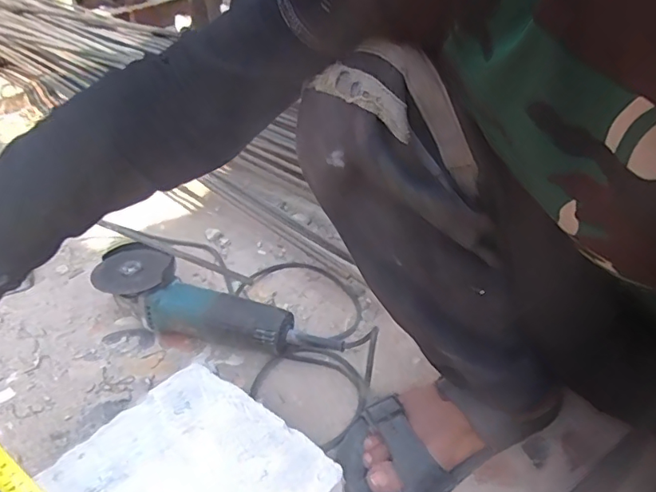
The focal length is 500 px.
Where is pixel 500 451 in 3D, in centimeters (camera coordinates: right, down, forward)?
(18.1, 21.5, 52.7)

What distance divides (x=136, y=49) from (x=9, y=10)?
1.778ft

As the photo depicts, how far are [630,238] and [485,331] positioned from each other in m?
0.17

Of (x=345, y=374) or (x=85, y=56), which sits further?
(x=85, y=56)

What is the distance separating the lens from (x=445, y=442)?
1.619 feet

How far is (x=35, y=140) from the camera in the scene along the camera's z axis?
353 millimetres

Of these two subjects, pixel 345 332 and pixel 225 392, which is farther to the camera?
pixel 345 332

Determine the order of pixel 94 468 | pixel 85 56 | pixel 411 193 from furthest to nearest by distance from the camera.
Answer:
pixel 85 56 → pixel 94 468 → pixel 411 193

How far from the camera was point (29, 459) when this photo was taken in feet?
1.79

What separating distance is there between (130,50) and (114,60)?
5.4 centimetres

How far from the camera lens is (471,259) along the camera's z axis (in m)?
0.32

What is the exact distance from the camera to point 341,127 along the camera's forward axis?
268mm

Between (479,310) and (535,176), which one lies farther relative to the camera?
(479,310)

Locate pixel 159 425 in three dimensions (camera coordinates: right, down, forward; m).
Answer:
(-0.154, 0.163, 0.459)

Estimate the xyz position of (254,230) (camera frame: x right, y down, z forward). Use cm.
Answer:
(-13.1, -2.8, 90.3)

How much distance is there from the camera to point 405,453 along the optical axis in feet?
1.61

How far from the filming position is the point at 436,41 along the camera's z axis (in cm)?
23.1

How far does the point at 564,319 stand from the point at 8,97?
1.35 m

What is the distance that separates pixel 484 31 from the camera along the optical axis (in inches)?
8.25

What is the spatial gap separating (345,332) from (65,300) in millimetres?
408

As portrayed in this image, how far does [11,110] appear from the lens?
48.60 inches

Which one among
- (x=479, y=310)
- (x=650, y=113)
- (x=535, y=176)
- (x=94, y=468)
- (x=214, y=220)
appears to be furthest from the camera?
(x=214, y=220)

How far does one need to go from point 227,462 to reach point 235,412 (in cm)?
4.8
